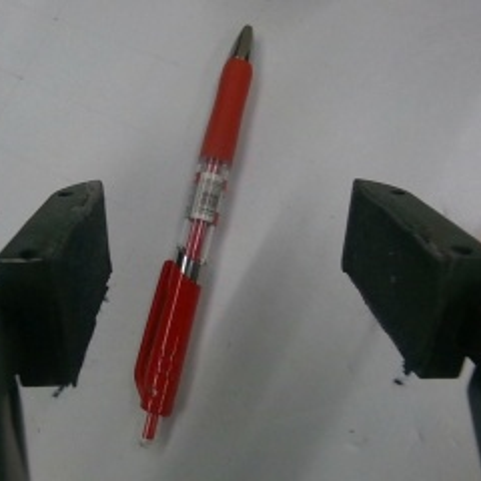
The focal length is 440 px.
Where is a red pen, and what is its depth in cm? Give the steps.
Location: (199, 235)
Edges: (142, 437), (239, 33)
Span in the image = √((239 − 142)² + (437 − 33)²) = 415 px
Real span ≈ 14.7 cm
Depth = focal length × real span ÷ span in the image = 440 × 14.7 ÷ 415 = 15.6 cm
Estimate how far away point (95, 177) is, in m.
0.169
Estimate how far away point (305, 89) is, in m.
0.159
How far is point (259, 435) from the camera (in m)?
0.139
